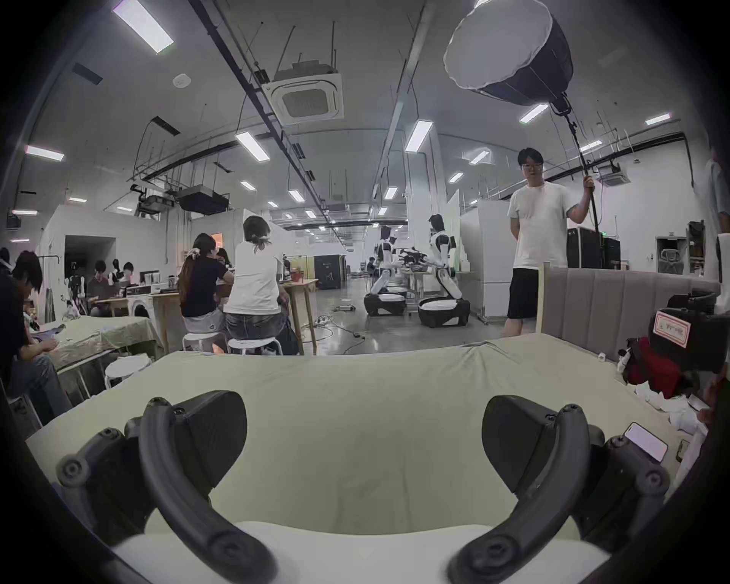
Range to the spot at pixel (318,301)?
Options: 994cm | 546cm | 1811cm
546cm

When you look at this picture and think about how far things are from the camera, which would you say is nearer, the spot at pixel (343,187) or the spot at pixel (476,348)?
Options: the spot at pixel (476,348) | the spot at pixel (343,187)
the spot at pixel (476,348)

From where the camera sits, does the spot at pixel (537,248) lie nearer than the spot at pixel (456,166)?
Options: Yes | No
Yes

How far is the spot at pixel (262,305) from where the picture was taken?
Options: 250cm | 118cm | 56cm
118cm

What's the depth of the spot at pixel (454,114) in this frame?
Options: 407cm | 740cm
407cm

